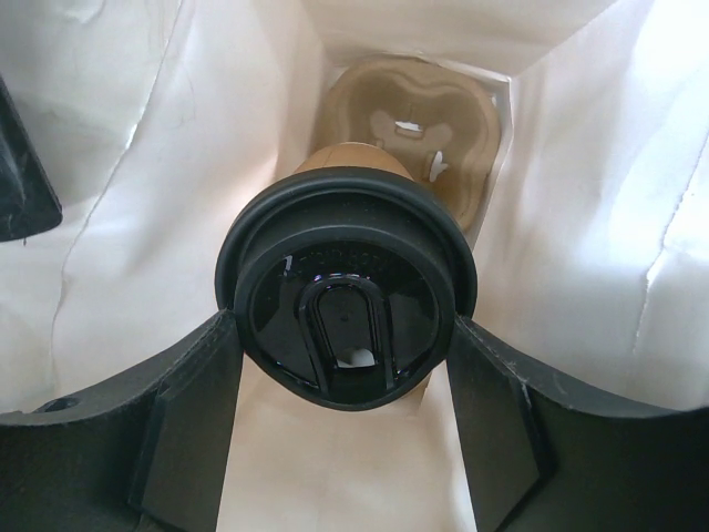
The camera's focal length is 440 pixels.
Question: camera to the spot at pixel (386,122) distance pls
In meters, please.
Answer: roughly 0.279 metres

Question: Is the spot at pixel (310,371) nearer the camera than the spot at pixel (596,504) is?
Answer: no

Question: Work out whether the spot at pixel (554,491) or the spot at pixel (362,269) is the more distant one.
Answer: the spot at pixel (362,269)

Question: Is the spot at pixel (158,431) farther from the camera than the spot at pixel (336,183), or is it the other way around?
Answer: the spot at pixel (336,183)

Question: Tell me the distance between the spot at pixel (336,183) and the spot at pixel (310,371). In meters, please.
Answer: roughly 0.065 metres

